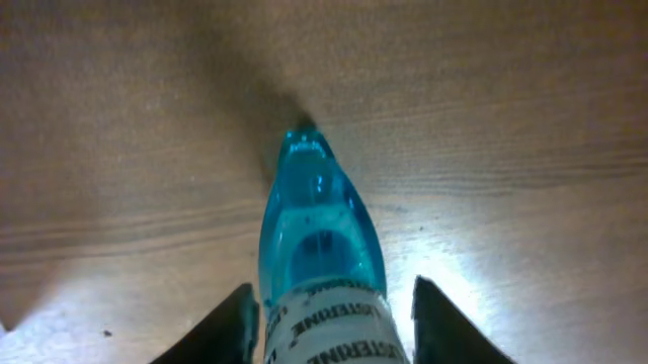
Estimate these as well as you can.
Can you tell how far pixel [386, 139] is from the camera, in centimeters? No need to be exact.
It's roughly 22cm from the lens.
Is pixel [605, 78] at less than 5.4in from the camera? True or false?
False
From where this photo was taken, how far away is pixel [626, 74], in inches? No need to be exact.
The camera is 9in from pixel [626, 74].
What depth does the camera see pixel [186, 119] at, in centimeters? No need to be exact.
21cm from the camera.
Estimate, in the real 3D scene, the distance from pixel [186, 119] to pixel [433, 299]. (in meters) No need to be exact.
The distance is about 0.18m.
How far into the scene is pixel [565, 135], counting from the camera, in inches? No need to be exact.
I'd say 9in.
